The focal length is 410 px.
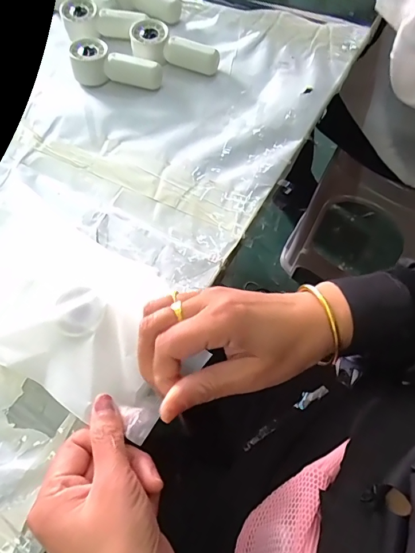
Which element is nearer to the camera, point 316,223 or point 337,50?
point 337,50

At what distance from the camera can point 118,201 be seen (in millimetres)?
419

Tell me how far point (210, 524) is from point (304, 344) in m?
0.357

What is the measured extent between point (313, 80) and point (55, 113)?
30.8cm

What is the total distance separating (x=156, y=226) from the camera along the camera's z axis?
40.3cm

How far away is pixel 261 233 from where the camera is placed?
126.3cm

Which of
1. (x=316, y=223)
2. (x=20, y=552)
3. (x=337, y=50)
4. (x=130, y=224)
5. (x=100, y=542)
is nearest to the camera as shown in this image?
(x=100, y=542)

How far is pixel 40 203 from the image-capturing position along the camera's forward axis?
0.415m

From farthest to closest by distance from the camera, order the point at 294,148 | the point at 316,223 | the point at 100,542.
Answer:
the point at 316,223 → the point at 294,148 → the point at 100,542

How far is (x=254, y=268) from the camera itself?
117.3 centimetres

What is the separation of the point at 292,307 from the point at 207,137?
0.843 feet

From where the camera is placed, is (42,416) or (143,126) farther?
(143,126)

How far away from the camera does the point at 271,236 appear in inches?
50.08

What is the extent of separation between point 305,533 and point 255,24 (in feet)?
1.908

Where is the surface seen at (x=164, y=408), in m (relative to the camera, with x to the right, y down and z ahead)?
(-0.027, 0.083, 0.255)

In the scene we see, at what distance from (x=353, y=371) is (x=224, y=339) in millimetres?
147

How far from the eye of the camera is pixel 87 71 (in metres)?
0.488

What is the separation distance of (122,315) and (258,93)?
12.61 inches

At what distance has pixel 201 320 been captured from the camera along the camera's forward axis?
0.858 ft

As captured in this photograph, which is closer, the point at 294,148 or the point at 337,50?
the point at 294,148

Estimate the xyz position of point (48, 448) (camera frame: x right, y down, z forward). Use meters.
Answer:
(-0.122, 0.132, 0.313)

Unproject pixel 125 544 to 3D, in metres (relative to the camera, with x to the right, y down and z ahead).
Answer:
(-0.046, 0.149, 0.227)

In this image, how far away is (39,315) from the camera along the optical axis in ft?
1.062
